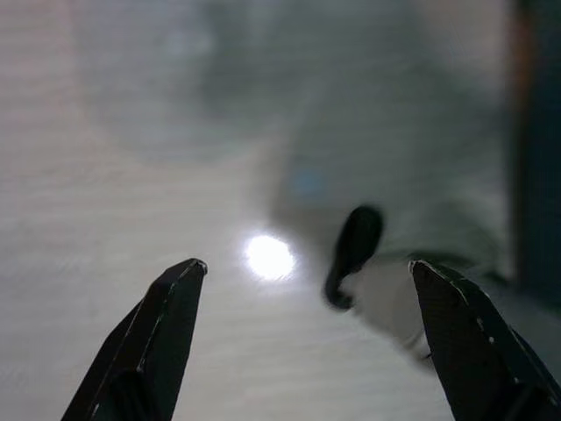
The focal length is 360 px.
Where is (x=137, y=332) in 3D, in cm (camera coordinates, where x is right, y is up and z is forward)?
(-3.0, -2.6, 7.4)

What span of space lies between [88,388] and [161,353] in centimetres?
1.5

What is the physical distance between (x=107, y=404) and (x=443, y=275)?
0.274ft

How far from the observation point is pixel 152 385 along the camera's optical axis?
70mm

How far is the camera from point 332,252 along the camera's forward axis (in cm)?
57.3

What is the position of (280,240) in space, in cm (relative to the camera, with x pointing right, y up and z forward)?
(-0.4, -4.8, 55.8)

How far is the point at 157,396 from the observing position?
0.239 feet

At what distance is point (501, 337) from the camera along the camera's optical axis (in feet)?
0.24

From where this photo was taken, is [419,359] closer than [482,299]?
No

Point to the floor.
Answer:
[131,132]

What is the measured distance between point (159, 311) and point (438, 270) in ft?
0.24

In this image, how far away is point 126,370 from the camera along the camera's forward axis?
0.217ft

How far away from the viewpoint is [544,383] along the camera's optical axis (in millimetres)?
65

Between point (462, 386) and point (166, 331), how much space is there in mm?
69

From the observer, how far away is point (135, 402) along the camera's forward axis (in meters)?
0.07

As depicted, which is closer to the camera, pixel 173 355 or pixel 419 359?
pixel 173 355

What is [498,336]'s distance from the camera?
0.07 meters
